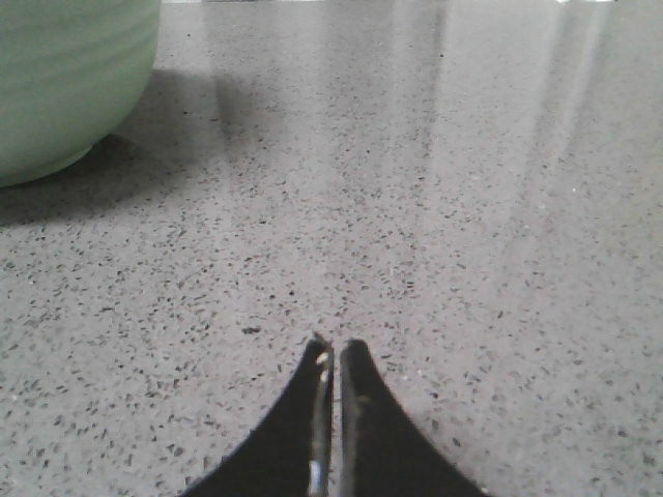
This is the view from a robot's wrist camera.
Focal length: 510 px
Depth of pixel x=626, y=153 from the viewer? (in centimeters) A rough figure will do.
About 28 centimeters from the camera.
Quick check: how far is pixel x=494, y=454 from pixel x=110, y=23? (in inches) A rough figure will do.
About 8 inches.
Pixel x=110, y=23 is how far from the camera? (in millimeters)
About 208 millimeters from the camera.
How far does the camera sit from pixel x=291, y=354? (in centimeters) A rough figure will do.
17 centimeters or so.
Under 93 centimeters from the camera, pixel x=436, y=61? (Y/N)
Y
